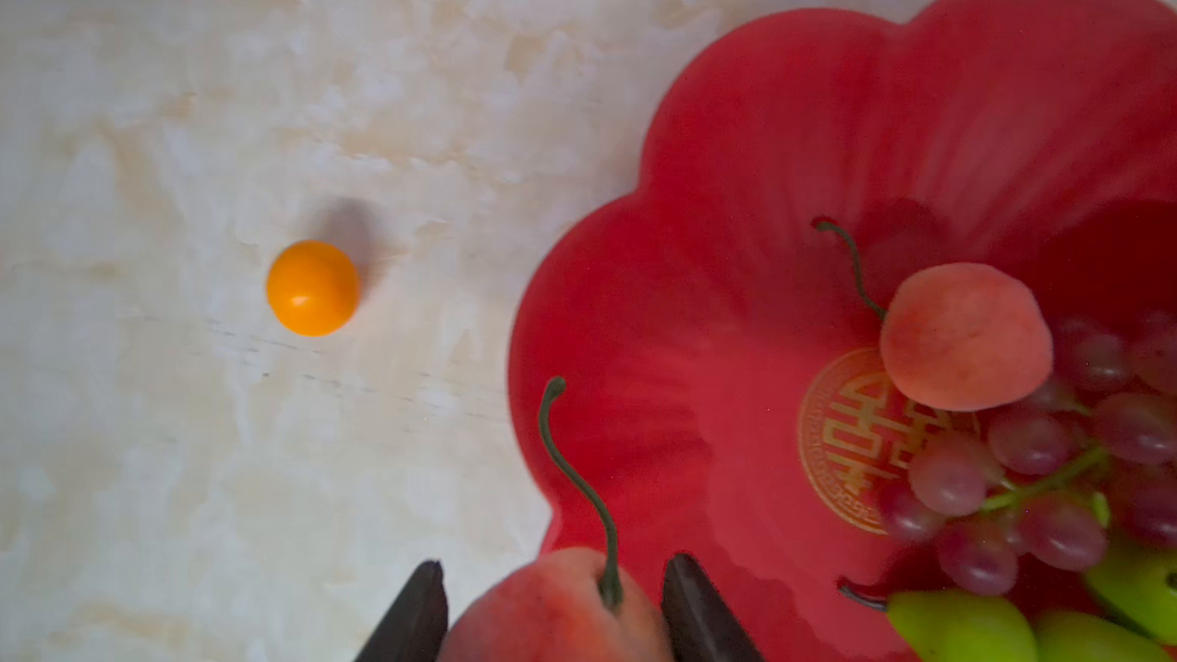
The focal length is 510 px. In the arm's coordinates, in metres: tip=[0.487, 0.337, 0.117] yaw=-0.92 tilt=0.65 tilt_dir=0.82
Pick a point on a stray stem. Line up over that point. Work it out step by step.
Stray stem: at (608, 586)
Going straight down, the gripper lands at: (550, 585)
Error right in the picture ≈ 0.012 m
Error up in the picture ≈ 0.004 m
Picture right, in the arm's axes = (cos(yaw), sin(yaw)) = (cos(-0.92), sin(-0.92)) = (0.606, -0.796)
Picture up, in the arm's axes = (-sin(yaw), cos(yaw)) = (0.796, 0.606)
Move = error right × picture right + error up × picture up = 0.012 × (0.606, -0.796) + 0.004 × (0.796, 0.606) = (0.010, -0.007) m
Goal = tip + move = (0.487, 0.337) + (0.010, -0.007) = (0.497, 0.330) m
Distance to move = √(0.010² + (-0.007)²) = 0.012 m
Lined up already (within 0.02 m)? 0.012 < 0.02, so yes
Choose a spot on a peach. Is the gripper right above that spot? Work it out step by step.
Peach: at (963, 336)
Going straight down, the gripper lands at: (550, 585)
Error right in the picture ≈ 0.112 m
Error up in the picture ≈ 0.047 m
Picture right, in the arm's axes = (cos(yaw), sin(yaw)) = (cos(-0.92), sin(-0.92)) = (0.606, -0.796)
Picture up, in the arm's axes = (-sin(yaw), cos(yaw)) = (0.796, 0.606)
Move = error right × picture right + error up × picture up = 0.112 × (0.606, -0.796) + 0.047 × (0.796, 0.606) = (0.105, -0.061) m
Goal = tip + move = (0.487, 0.337) + (0.105, -0.061) = (0.592, 0.276) m
Distance to move = √(0.105² + (-0.061)²) = 0.121 m
Lined up (within 0.02 m)? 0.121 ≥ 0.02, so no
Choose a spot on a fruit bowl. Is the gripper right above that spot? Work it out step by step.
Fruit bowl: at (1039, 130)
Going straight down, the gripper lands at: (550, 585)
Error right in the picture ≈ 0.142 m
Error up in the picture ≈ 0.104 m
Picture right, in the arm's axes = (cos(yaw), sin(yaw)) = (cos(-0.92), sin(-0.92)) = (0.606, -0.796)
Picture up, in the arm's axes = (-sin(yaw), cos(yaw)) = (0.796, 0.606)
Move = error right × picture right + error up × picture up = 0.142 × (0.606, -0.796) + 0.104 × (0.796, 0.606) = (0.169, -0.050) m
Goal = tip + move = (0.487, 0.337) + (0.169, -0.050) = (0.656, 0.287) m
Distance to move = √(0.169² + (-0.050)²) = 0.176 m
Lined up (within 0.02 m)? 0.176 ≥ 0.02, so no
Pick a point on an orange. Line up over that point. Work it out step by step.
Orange: at (315, 275)
Going straight down, the gripper lands at: (550, 585)
Error right in the picture ≈ -0.091 m
Error up in the picture ≈ 0.070 m
Picture right, in the arm's axes = (cos(yaw), sin(yaw)) = (cos(-0.92), sin(-0.92)) = (0.606, -0.796)
Picture up, in the arm's axes = (-sin(yaw), cos(yaw)) = (0.796, 0.606)
Move = error right × picture right + error up × picture up = -0.091 × (0.606, -0.796) + 0.070 × (0.796, 0.606) = (0.001, 0.115) m
Goal = tip + move = (0.487, 0.337) + (0.001, 0.115) = (0.488, 0.452) m
Distance to move = √(0.001² + 0.115²) = 0.115 m
Lined up already (within 0.02 m)? 0.115 ≥ 0.02, so no
